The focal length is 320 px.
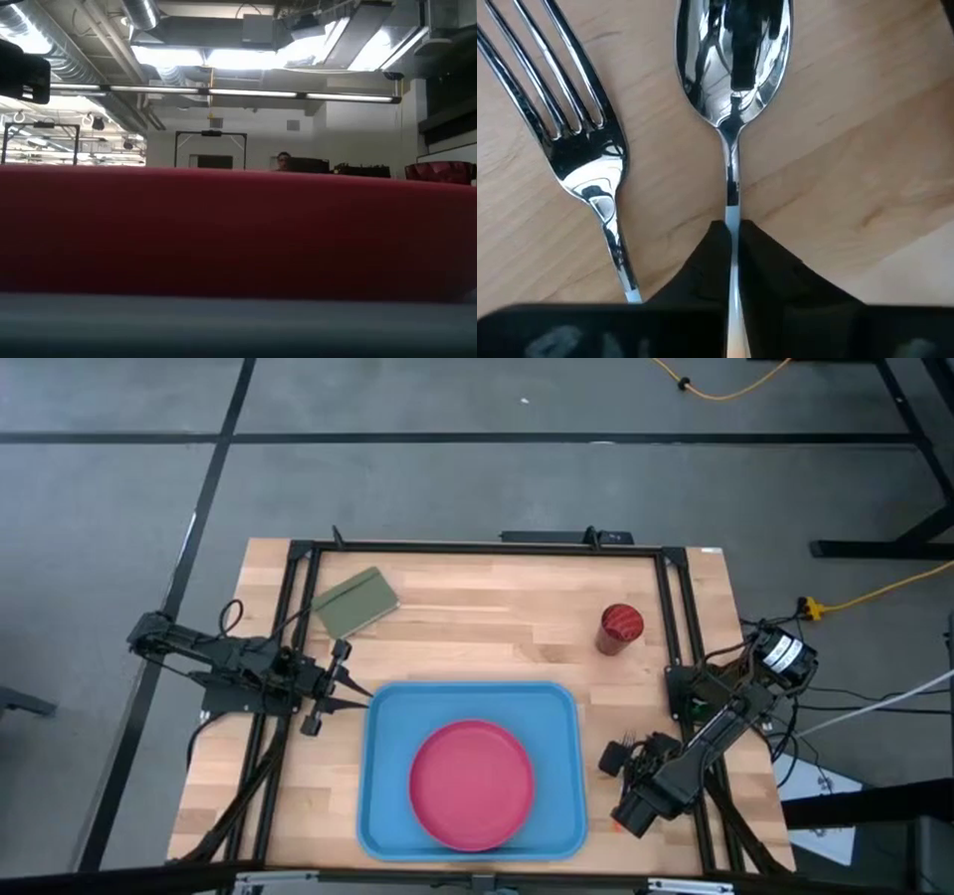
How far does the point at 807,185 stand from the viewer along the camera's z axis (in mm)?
107

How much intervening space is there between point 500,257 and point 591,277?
29mm

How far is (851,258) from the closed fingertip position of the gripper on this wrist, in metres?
0.041

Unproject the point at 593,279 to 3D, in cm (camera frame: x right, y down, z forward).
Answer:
(-4.0, 3.3, 10.5)

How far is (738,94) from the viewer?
96mm

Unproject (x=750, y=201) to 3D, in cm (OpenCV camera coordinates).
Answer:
(1.1, 0.7, 10.6)

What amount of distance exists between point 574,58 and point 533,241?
0.059 metres

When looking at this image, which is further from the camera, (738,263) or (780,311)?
(738,263)

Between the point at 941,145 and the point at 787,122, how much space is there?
5.3 centimetres

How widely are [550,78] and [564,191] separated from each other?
0.034m

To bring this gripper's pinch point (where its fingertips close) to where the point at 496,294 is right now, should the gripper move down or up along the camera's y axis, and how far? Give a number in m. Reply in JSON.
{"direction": "down", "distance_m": 0.019}

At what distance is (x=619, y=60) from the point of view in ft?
0.312

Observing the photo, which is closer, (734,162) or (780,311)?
(780,311)

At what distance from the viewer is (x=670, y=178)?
102 mm

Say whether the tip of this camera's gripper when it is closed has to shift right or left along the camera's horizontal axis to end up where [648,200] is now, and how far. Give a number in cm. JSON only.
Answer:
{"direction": "left", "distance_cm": 2.8}

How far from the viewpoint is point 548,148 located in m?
0.097

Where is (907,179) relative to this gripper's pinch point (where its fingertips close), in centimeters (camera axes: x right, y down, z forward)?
(5.7, -1.9, 0.0)

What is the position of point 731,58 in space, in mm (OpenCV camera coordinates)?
(5, -35, 94)

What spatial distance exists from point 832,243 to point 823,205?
0.014m

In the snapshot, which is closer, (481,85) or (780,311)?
(780,311)

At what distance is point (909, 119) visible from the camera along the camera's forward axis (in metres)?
0.106

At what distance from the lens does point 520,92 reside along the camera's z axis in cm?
9.4

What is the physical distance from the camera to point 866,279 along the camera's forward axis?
0.114m

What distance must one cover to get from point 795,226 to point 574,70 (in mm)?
85

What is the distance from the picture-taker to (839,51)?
10.1cm
